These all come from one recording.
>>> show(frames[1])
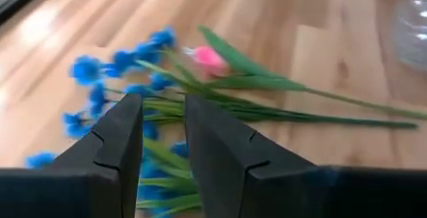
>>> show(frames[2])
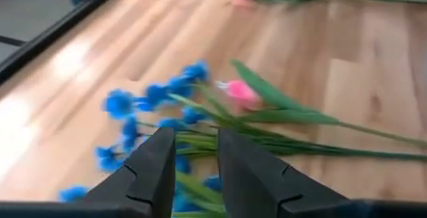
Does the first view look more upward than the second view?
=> no
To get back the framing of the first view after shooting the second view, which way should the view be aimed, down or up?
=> down
